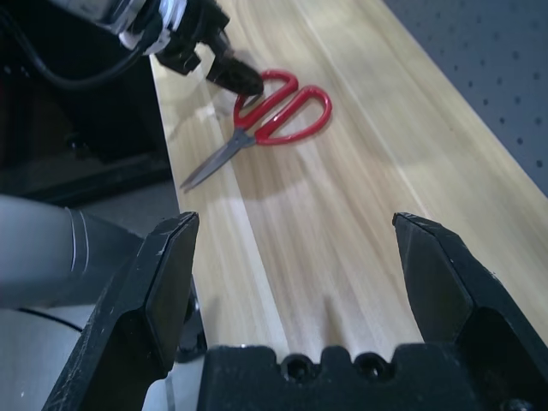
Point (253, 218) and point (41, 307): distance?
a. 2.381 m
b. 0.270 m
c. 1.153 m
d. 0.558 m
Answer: b
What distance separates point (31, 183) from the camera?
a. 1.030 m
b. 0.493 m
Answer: a
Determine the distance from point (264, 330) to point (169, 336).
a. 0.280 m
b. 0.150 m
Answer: b
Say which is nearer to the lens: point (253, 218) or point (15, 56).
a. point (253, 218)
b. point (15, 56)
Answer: a
